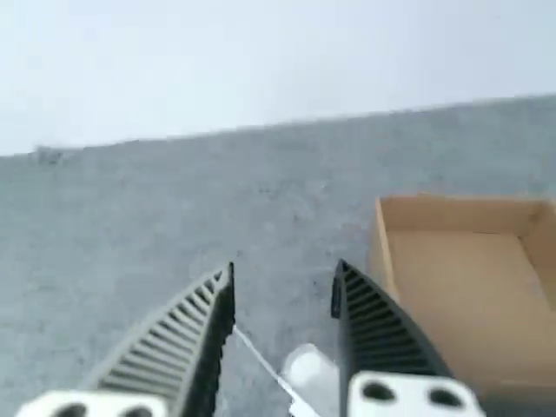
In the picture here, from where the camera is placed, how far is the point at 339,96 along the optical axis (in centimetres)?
48.3

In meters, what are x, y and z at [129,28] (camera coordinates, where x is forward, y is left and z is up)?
(0.385, 0.145, 0.180)

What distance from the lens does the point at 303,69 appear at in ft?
1.469

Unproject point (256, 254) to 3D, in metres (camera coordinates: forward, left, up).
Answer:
(0.373, 0.020, -0.040)

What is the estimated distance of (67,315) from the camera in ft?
1.116

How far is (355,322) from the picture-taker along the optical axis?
0.320 feet

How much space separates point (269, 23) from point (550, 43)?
0.337 meters

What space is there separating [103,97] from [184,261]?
8.43 inches

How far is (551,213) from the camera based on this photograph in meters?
0.335

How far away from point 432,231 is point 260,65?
25.4 centimetres

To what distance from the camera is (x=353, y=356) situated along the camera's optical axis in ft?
0.284

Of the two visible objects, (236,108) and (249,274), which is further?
(236,108)

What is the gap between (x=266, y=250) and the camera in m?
0.375

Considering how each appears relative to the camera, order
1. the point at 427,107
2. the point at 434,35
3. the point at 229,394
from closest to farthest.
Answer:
the point at 229,394 < the point at 434,35 < the point at 427,107

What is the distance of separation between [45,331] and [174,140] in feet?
0.826

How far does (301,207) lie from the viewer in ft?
1.342

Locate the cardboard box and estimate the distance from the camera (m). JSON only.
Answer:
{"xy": [468, 278], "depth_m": 0.349}

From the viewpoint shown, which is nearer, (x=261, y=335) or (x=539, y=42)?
(x=261, y=335)
